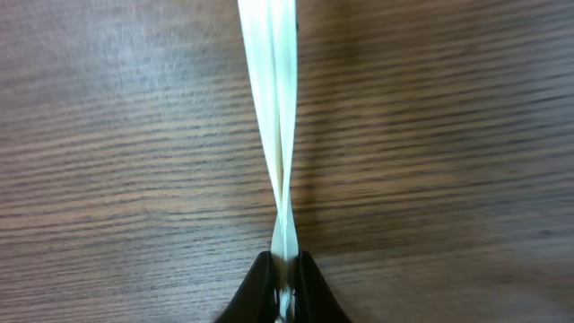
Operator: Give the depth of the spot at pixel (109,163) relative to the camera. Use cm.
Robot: 10.3
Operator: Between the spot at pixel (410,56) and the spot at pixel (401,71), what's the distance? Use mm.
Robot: 5
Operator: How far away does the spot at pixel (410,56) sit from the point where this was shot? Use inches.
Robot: 3.4
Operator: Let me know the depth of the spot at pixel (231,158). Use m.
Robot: 0.099
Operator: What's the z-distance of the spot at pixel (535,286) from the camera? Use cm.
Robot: 10.2
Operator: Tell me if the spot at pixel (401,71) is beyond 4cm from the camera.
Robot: yep
